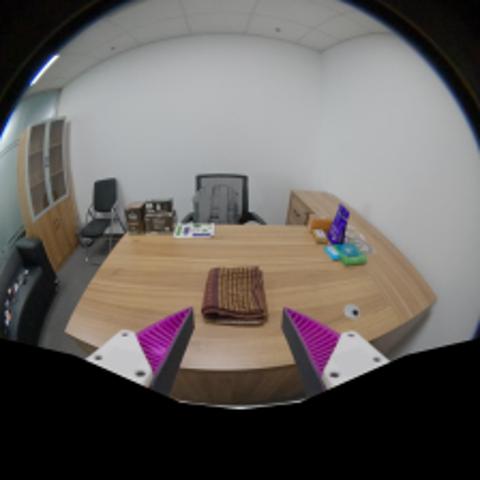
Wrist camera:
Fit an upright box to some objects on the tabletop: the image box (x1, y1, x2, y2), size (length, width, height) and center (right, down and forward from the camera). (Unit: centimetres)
folded brown striped cloth: [201, 266, 268, 324]; [17.5, 17.1, 5.1]; [-1.4, 16.1, 53.6] cm

